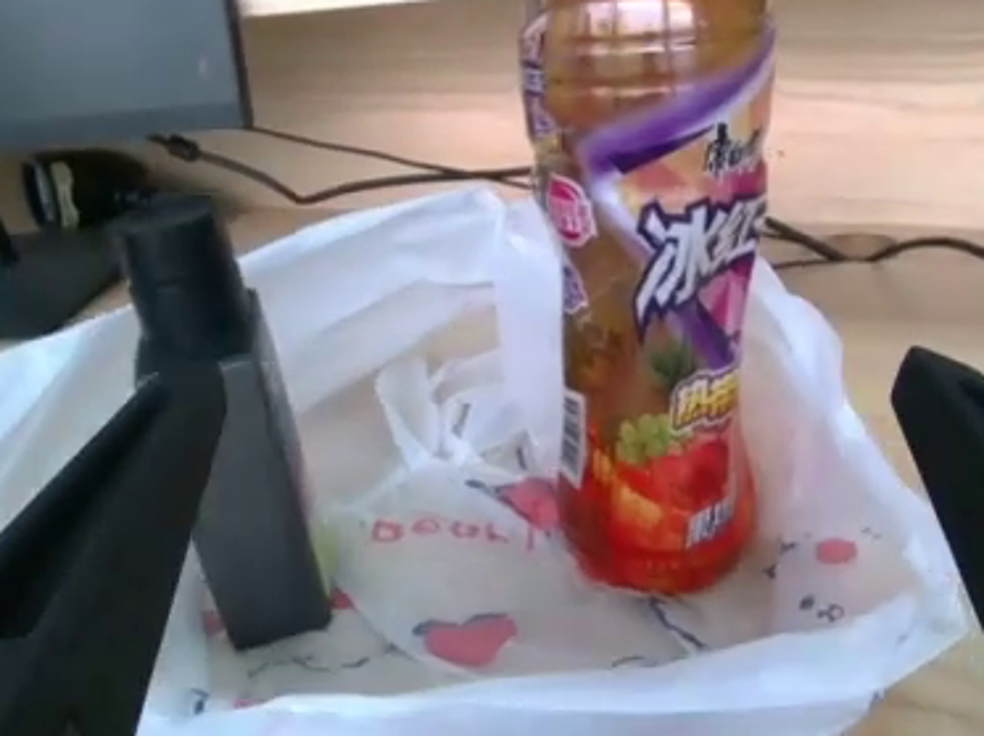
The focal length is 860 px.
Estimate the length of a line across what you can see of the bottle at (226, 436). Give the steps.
Real span ≈ 13.9 cm
Endpoints: (156, 202), (286, 636)
Span in pixels = √((286 - 156)² + (636 - 202)²) = 453 px
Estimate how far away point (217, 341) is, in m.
0.239
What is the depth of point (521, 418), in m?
0.325
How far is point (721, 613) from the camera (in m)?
0.264
